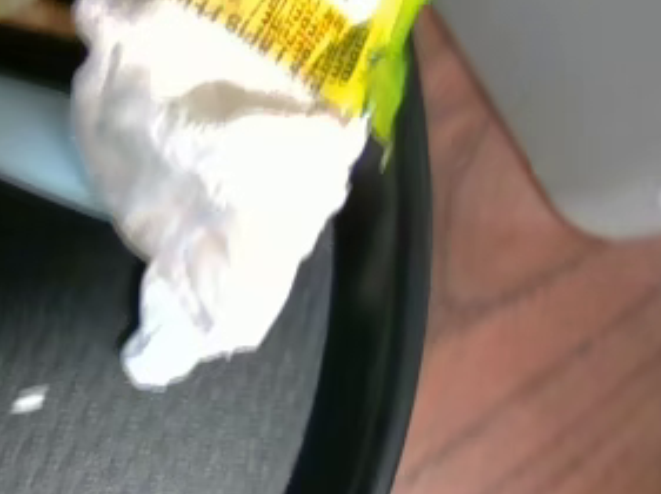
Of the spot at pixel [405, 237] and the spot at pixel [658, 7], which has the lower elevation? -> spot at pixel [405, 237]
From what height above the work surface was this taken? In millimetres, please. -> 171
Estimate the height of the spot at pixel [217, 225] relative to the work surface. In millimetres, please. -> 27
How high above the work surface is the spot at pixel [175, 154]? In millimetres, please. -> 28
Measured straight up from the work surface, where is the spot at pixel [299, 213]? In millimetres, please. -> 31
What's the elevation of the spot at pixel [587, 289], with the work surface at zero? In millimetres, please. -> 0
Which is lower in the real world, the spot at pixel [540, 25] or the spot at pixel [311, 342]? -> spot at pixel [311, 342]
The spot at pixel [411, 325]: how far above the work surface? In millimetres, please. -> 19
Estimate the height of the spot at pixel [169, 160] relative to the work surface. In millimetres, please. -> 27
